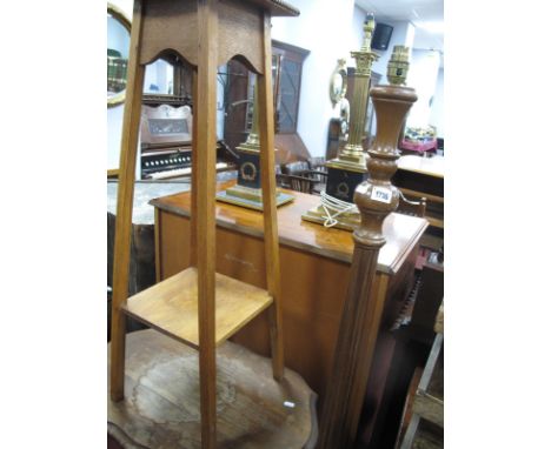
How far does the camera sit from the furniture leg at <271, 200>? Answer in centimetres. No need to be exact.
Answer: 107 cm
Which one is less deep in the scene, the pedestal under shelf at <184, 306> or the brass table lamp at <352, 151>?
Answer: The pedestal under shelf
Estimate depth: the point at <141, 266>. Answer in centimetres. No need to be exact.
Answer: 154 cm
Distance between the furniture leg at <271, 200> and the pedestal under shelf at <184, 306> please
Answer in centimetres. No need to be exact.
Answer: 29 cm
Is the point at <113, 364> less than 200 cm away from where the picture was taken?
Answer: Yes
